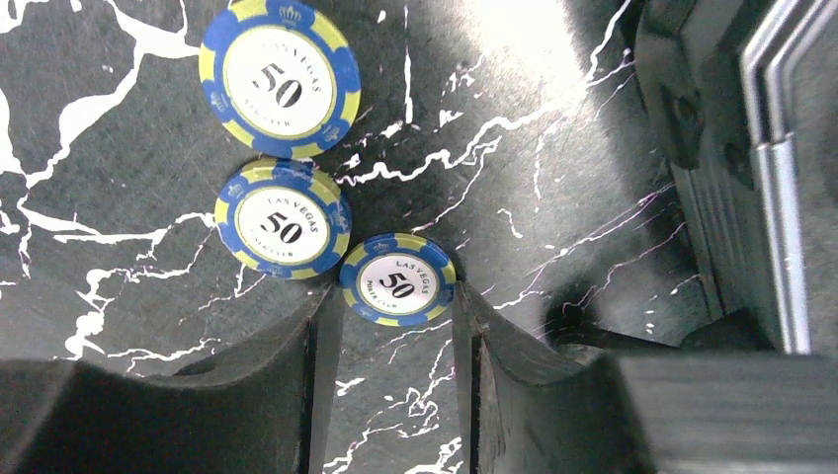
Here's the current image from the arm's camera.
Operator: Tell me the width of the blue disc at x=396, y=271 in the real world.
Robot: 0.038 meters
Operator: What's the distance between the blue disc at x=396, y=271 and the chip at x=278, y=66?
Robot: 0.070 meters
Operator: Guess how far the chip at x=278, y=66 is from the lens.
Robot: 0.105 meters
